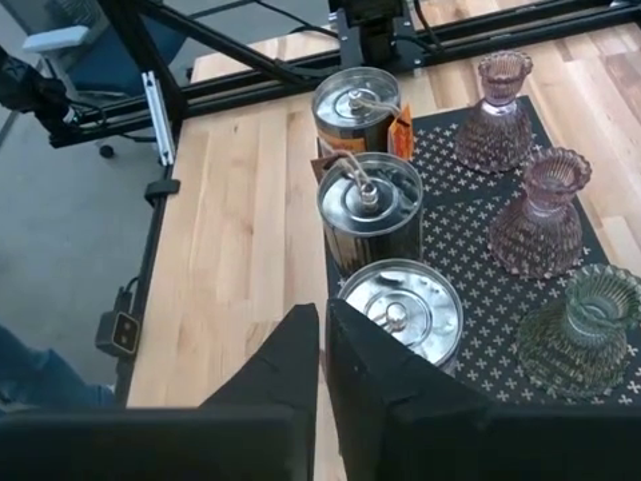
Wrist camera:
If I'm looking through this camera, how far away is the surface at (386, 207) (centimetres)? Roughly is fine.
31
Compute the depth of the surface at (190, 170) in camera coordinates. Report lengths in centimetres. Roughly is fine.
70
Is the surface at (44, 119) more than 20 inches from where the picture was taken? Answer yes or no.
yes
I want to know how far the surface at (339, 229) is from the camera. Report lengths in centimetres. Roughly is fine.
31
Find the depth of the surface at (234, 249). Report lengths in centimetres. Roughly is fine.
60
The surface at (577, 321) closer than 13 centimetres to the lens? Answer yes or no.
no
